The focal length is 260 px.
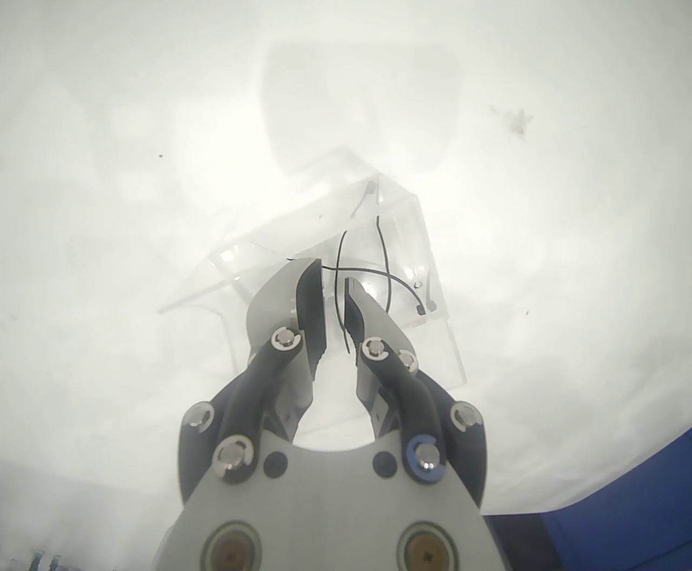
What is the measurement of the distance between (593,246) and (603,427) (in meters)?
0.247

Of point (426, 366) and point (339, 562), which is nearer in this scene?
point (339, 562)

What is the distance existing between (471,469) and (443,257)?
3.74 inches

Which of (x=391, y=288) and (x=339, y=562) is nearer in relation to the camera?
(x=339, y=562)

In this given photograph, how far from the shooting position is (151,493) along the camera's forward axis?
0.265m

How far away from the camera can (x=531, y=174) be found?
11.2 centimetres

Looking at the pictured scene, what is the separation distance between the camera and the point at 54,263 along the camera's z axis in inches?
4.88

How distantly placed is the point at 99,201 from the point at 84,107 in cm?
3.8

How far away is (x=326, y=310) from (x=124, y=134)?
0.387ft

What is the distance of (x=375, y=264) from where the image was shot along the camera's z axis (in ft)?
0.433

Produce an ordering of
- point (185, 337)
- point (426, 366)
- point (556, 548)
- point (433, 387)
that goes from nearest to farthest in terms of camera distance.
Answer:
point (433, 387) < point (185, 337) < point (426, 366) < point (556, 548)

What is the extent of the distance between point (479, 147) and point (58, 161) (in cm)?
17.9

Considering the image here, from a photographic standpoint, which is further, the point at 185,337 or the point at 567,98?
the point at 185,337

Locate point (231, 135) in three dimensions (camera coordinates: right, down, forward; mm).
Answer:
(-41, -59, 100)

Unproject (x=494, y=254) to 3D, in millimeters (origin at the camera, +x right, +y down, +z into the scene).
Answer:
(82, -16, 132)

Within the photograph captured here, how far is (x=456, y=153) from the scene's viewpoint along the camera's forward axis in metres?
0.107

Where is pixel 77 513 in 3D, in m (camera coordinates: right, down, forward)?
(-0.352, 0.310, 0.305)

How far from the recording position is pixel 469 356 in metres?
0.171

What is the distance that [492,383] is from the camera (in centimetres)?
18.9

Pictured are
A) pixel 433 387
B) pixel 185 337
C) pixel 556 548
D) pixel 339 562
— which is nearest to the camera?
pixel 339 562

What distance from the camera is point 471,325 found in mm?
157

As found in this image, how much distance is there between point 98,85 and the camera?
87 millimetres

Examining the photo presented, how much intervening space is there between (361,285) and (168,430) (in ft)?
0.665
